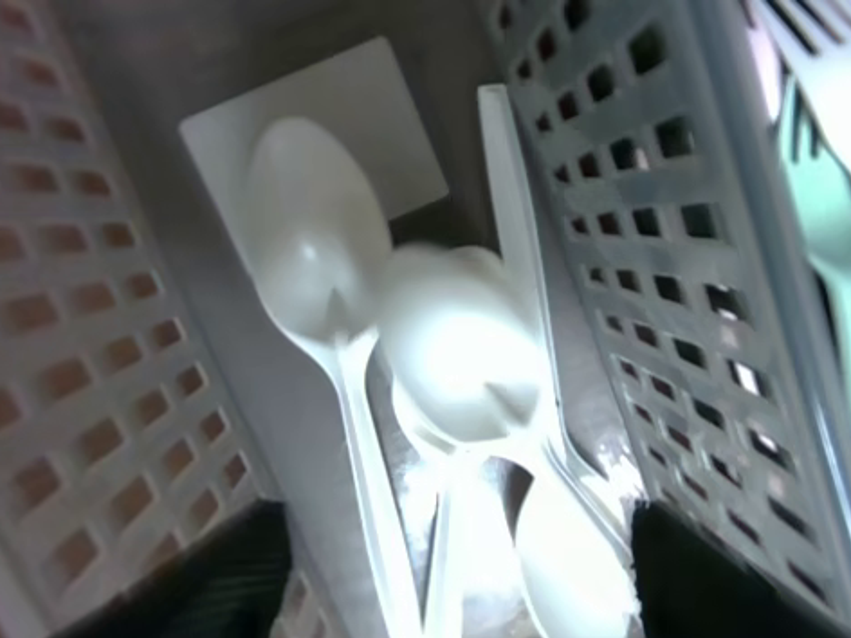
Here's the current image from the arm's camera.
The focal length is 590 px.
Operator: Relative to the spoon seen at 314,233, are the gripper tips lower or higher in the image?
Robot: lower
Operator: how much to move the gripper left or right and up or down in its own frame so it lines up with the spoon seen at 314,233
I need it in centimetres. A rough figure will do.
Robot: 4 centimetres left / 3 centimetres up
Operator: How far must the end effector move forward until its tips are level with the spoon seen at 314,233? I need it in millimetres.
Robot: 77 millimetres
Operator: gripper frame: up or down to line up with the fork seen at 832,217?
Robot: up
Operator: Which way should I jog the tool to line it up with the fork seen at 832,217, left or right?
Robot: right
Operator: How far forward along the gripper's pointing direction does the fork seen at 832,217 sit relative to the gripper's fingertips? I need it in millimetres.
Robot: 87 millimetres
